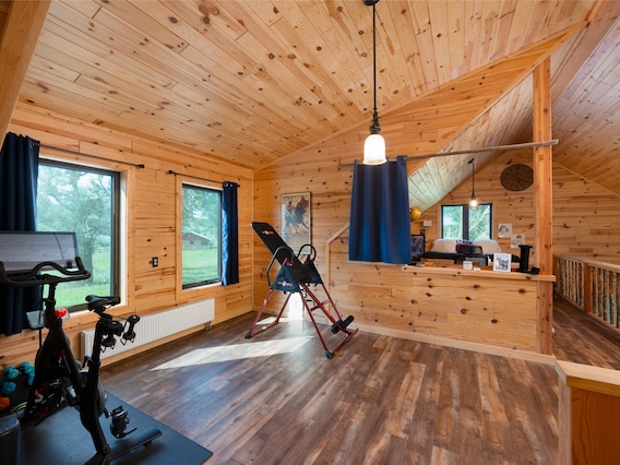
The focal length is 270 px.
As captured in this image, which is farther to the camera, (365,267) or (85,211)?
(365,267)

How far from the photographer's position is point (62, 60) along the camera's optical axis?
6.20 ft

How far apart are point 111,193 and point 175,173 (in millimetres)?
734

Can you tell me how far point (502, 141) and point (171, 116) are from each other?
612cm

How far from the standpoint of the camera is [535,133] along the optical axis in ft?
10.2

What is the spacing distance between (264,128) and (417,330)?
3.20 metres

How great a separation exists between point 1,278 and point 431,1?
135 inches

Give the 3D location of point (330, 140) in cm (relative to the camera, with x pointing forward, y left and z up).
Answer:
(407, -28, 136)

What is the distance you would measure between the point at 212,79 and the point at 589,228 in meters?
7.81

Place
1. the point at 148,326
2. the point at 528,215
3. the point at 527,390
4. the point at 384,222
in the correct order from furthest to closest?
the point at 528,215 > the point at 384,222 > the point at 148,326 > the point at 527,390

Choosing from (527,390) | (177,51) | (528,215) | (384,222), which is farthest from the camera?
(528,215)

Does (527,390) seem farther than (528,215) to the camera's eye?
No

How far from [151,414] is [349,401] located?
154 cm

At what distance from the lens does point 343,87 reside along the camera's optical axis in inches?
118

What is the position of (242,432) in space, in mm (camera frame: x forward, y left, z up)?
(1859, 465, -1368)

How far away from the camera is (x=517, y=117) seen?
15.4 ft

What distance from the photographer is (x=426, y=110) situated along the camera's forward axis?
137 inches

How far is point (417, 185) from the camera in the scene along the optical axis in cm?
463

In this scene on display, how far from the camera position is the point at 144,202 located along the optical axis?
3.09 metres

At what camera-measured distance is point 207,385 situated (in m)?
2.41

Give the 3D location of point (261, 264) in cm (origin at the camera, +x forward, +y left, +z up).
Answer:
(461, 84, -54)

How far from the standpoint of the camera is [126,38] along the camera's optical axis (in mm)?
1869

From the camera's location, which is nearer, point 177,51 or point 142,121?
point 177,51
